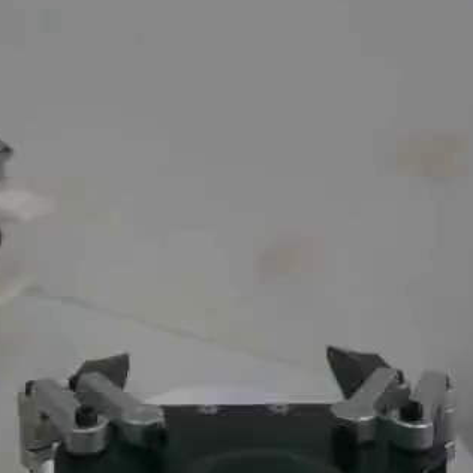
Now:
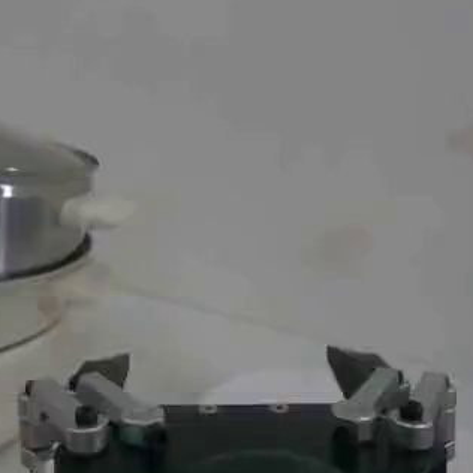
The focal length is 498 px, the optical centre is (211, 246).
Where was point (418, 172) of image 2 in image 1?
[362, 190]
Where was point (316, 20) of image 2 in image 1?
[266, 29]
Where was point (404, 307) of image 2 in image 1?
[345, 326]
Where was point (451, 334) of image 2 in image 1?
[390, 355]
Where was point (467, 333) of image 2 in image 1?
[406, 354]
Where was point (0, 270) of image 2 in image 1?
out of view
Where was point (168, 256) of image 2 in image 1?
[104, 265]
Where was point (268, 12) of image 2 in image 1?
[218, 18]
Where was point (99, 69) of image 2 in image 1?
[40, 64]
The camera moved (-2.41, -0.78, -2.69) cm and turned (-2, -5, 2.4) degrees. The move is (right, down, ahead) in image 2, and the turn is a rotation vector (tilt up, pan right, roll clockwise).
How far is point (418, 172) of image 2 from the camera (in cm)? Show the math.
Same point in image 1: (362, 190)
Lens distortion: small
With the camera's turn undone = (362, 190) rotated by (2, 5, -2.4) degrees = (409, 163)
Shift in x = 409 − 418 = -9 px, too small to triangulate
Estimated depth ≈ 64.6 cm
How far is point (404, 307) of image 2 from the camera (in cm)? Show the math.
Same point in image 1: (345, 326)
Lens distortion: small
With the camera's turn undone = (345, 326) rotated by (2, 5, -2.4) degrees = (395, 304)
Shift in x = 395 − 404 = -9 px, too small to triangulate
Estimated depth ≈ 68.9 cm
